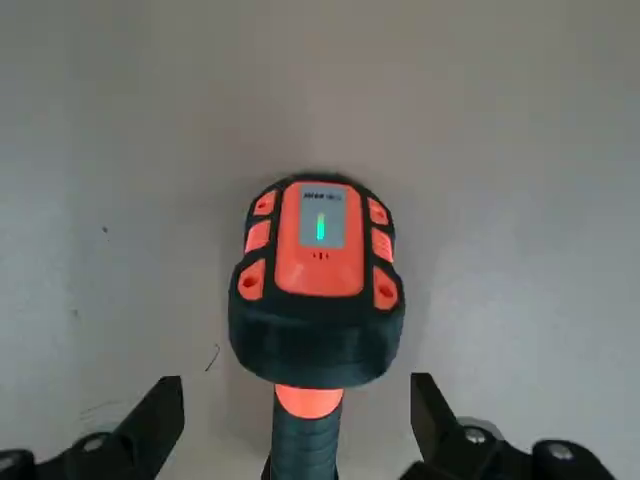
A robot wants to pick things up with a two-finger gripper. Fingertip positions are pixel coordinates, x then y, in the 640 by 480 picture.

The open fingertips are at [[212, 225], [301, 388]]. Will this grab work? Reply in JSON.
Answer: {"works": true}

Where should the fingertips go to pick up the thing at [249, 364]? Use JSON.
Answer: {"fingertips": [[220, 324], [409, 249]]}

